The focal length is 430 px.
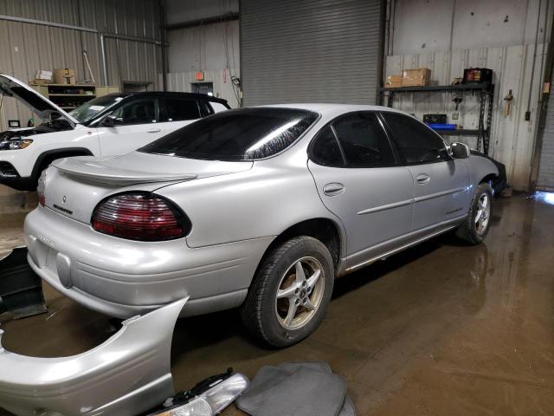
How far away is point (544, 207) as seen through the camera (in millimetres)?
6500

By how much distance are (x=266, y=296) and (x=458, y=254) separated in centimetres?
267

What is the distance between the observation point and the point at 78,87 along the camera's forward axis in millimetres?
11242

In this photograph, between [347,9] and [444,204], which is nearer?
[444,204]

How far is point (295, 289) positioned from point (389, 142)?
54.5 inches

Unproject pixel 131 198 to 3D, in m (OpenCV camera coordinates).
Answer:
(-0.65, -0.04, 1.91)

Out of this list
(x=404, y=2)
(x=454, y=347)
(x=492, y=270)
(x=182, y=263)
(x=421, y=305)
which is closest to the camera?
(x=182, y=263)

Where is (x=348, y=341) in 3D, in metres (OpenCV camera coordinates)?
(0.43, 0.81, 2.58)

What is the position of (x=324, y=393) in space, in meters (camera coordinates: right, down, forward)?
(0.22, 0.88, 2.03)

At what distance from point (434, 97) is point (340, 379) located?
7389 mm

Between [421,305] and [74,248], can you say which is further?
[421,305]

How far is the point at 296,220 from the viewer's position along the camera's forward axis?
7.57 ft

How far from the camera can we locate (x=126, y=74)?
1297cm

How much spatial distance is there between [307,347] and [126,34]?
12.9 m

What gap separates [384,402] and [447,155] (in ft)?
7.70

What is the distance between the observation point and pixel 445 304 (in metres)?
3.08

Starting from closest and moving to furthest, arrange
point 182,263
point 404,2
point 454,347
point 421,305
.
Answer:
point 182,263 → point 454,347 → point 421,305 → point 404,2

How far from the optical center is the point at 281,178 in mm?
2303

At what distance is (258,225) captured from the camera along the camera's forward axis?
2139 millimetres

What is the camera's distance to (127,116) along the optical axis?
19.9ft

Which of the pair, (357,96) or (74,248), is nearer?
(74,248)

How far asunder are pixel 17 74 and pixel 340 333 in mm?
11438

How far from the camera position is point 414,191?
3182 mm
